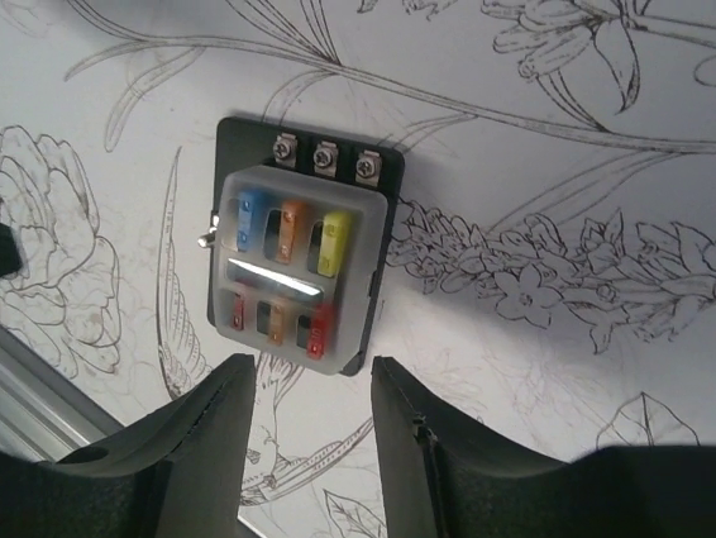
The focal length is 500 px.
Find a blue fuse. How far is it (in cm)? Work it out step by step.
Pixel: (253, 201)
Endpoints: (252, 245), (253, 190)
Apparent size = √((253 − 252)² + (245 − 190)²) = 55 px
Physical size ≈ 1.7 cm
Depth = focal length × physical size ÷ apparent size = 500 × 1.7 ÷ 55 = 15.5 cm
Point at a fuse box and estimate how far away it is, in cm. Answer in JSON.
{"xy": [304, 205], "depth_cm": 15.3}
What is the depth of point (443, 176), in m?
0.16
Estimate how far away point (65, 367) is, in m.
0.28
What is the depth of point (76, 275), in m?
0.25
